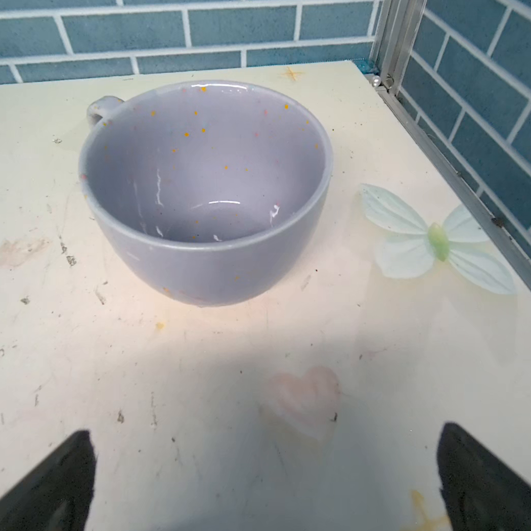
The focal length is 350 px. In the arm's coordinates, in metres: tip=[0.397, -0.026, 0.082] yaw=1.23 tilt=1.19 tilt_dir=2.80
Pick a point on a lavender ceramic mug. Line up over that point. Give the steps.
Lavender ceramic mug: pixel (206, 162)
Going straight down, the gripper lands at: (254, 490)
Gap right in the image ≈ -0.031 m
Gap up in the image ≈ 0.158 m
Image right, in the arm's axes = (cos(yaw), sin(yaw)) = (cos(1.23), sin(1.23)) = (0.334, 0.942)
Image up, in the arm's axes = (-sin(yaw), cos(yaw)) = (-0.942, 0.334)
Move = gap right × image right + gap up × image up = -0.031 × (0.334, 0.942) + 0.158 × (-0.942, 0.334) = (-0.159, 0.024) m
New position = tip + move = (0.397, -0.026) + (-0.159, 0.024) = (0.238, -0.002) m
Distance to move = √((-0.159)² + 0.024²) = 0.161 m
Already lined up (within 0.02 m)? 0.161 ≥ 0.02, so no
